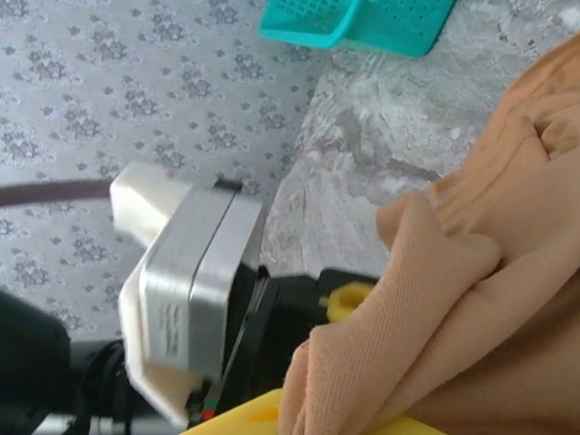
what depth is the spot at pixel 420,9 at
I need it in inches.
Around 17.2 inches
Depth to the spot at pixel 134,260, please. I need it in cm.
Around 74.3 centimeters
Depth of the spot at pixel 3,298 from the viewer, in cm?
Around 16.3 centimeters
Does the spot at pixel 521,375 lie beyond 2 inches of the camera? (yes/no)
Yes
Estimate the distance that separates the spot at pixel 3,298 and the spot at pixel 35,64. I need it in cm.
Around 59.7 centimeters
